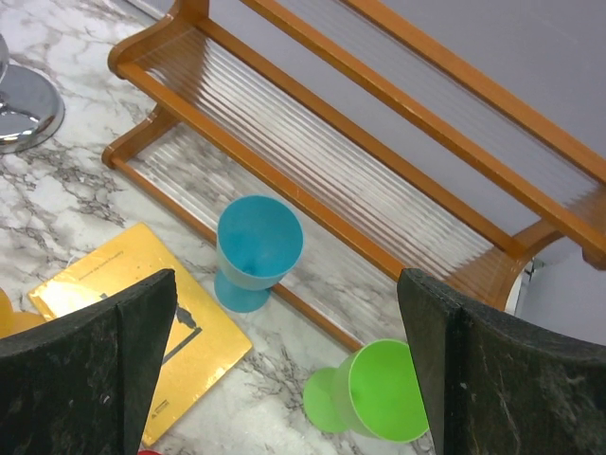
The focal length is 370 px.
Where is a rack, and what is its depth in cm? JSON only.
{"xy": [377, 218], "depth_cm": 59.8}
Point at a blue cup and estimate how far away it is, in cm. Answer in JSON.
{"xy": [259, 231], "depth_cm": 40.0}
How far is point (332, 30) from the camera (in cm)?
35.7
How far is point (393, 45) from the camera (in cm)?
33.5
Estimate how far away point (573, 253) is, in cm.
61.8
